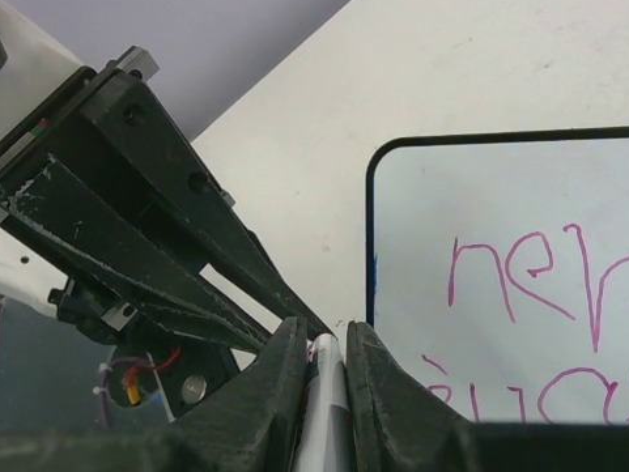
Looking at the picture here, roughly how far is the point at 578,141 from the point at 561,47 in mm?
303

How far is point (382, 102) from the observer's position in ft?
2.06

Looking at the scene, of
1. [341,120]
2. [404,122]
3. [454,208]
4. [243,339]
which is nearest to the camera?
[243,339]

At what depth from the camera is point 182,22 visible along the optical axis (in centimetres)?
71.8

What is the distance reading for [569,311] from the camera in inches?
11.67

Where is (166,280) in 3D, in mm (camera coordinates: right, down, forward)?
(-53, 16, 207)

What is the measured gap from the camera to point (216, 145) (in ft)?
2.43

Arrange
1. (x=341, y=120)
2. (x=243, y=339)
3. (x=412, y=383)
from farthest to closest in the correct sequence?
(x=341, y=120) > (x=243, y=339) > (x=412, y=383)

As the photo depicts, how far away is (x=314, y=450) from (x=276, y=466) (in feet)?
0.06

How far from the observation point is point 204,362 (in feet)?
1.87

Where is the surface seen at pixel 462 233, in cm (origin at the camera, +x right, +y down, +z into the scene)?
(8.6, -0.1, 32.6)

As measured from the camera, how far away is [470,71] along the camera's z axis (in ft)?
1.92

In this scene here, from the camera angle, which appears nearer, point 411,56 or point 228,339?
point 228,339

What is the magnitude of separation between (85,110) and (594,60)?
0.48 metres

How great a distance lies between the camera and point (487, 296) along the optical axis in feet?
1.05

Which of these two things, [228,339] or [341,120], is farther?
[341,120]

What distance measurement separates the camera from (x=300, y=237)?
0.60 meters

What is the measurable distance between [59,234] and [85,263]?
2.0cm

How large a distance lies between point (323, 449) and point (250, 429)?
0.02 meters

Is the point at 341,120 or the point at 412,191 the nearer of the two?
the point at 412,191

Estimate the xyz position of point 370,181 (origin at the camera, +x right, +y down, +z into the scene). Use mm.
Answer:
(36, -34, 356)

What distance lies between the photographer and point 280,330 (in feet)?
0.44

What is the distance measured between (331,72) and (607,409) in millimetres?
513
